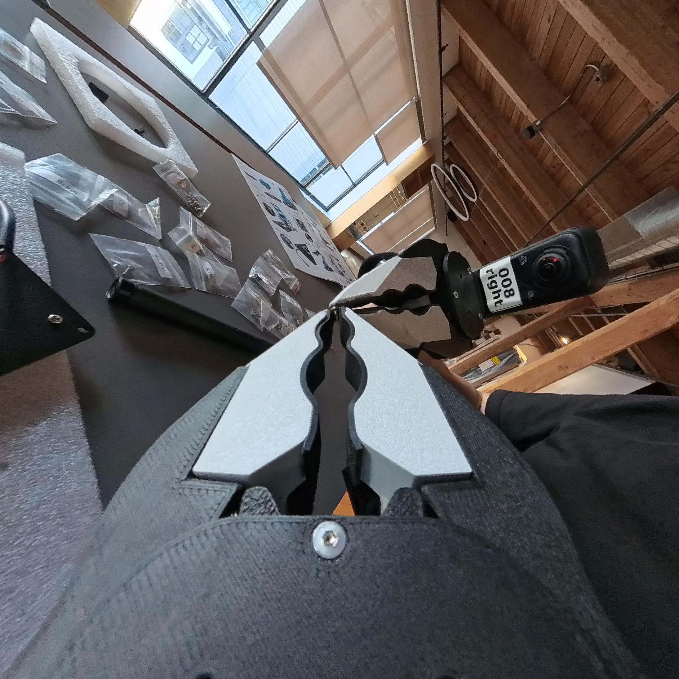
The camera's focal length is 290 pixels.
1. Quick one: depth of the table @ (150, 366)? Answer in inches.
7.0 inches
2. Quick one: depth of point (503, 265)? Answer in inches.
9.0 inches
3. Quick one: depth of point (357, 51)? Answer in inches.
142.1 inches
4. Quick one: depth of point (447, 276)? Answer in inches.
8.7 inches
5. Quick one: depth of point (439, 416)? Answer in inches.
3.1 inches
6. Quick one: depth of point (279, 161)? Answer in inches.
187.7 inches
